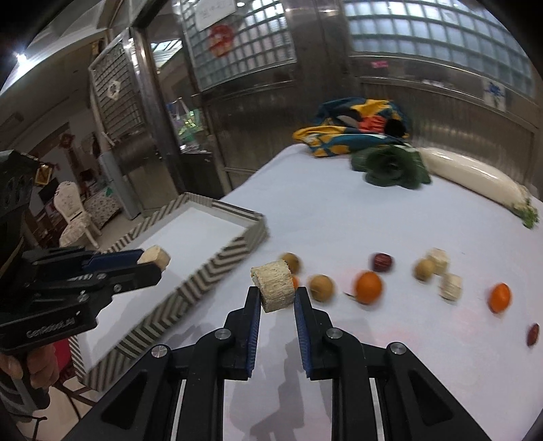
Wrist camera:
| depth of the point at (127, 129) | 142.4 cm. |
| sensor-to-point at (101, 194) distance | 231.0 cm. |
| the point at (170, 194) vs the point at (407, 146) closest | The point at (407, 146). |
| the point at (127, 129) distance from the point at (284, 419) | 225.6 cm. |
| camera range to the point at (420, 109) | 40.1 cm. |
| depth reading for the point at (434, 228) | 24.3 cm. |
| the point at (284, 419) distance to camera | 12.4 cm. |
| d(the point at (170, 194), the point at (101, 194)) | 160.1 cm. |
